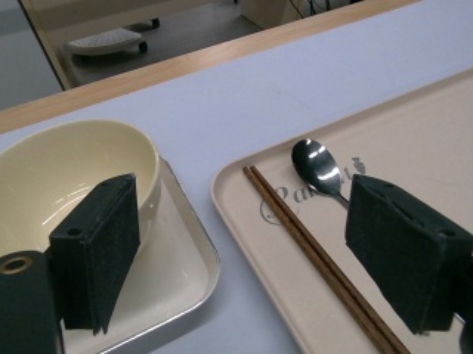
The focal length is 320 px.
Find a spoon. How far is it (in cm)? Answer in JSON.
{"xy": [315, 165], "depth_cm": 25.2}
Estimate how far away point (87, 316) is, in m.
0.070
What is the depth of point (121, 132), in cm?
23.1
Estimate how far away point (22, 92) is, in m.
1.265
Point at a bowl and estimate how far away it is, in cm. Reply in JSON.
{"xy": [27, 189], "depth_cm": 23.0}
